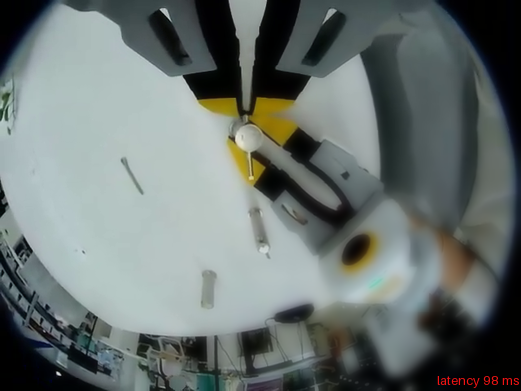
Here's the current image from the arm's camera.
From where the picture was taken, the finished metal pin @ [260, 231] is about 175mm away.
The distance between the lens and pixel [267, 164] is 140mm.
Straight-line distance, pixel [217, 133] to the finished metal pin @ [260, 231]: 109mm.
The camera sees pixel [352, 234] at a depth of 98mm.
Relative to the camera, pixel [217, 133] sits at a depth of 169mm.
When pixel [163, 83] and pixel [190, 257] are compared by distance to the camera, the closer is pixel [163, 83].
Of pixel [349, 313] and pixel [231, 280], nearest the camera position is pixel [231, 280].
